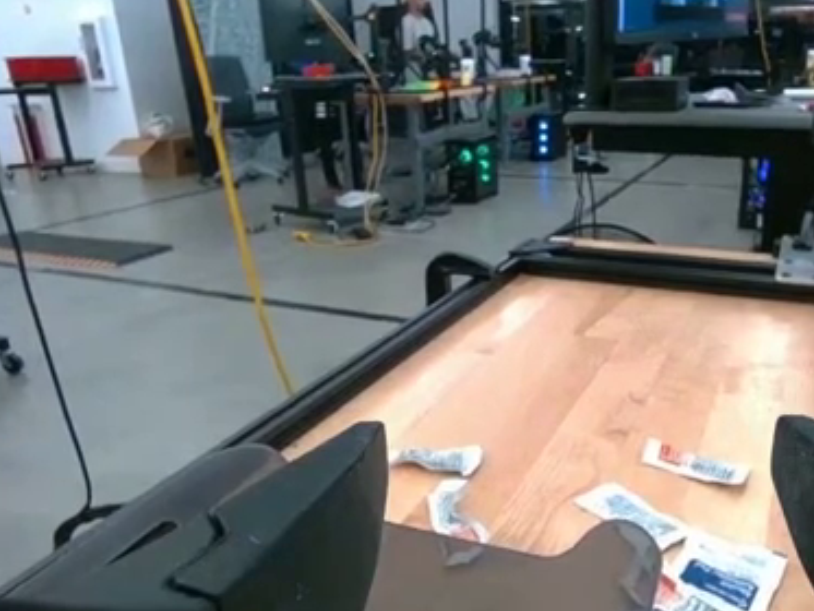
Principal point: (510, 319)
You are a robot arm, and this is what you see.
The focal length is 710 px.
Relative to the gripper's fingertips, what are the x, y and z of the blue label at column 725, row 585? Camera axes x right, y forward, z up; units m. (0.091, 0.222, -0.106)
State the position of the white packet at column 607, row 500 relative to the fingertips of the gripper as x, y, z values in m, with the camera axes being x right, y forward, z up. (0.045, 0.292, -0.084)
